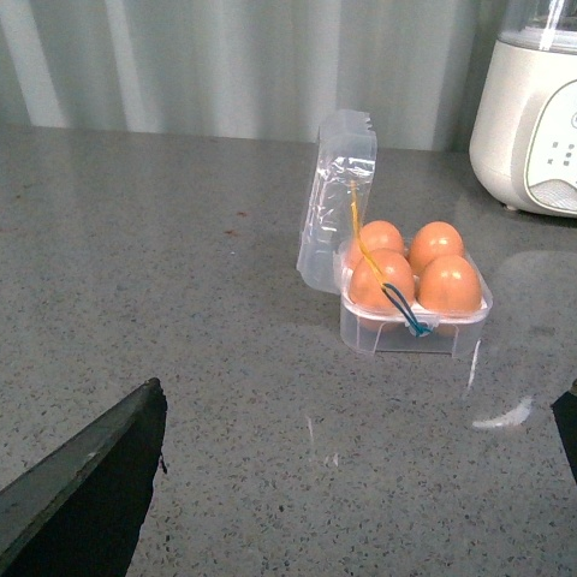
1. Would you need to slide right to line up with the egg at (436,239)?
Yes
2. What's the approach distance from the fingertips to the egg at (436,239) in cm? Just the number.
24.1
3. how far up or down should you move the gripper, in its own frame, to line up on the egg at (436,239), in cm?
down: 6.8
